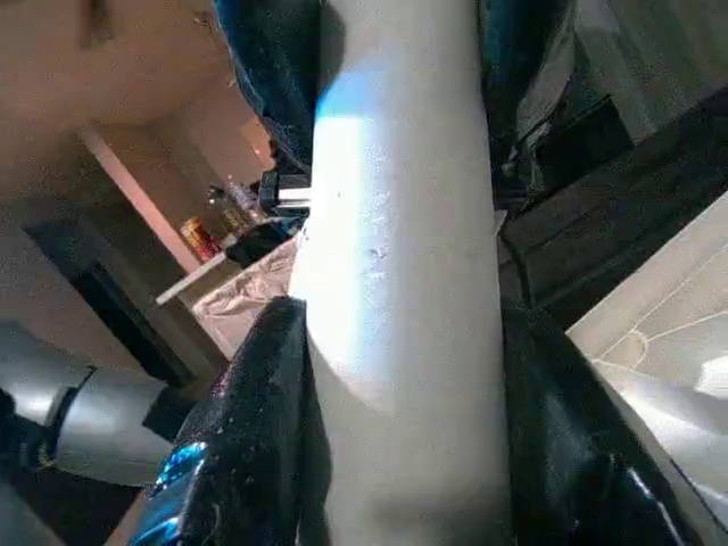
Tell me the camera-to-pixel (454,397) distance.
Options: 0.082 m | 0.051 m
0.082 m
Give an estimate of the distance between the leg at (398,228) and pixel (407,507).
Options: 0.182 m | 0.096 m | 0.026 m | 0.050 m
0.050 m
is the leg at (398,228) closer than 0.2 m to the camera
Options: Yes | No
Yes
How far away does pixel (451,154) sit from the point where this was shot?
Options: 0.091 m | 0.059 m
0.091 m
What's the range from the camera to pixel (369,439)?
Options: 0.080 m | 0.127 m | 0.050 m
0.080 m
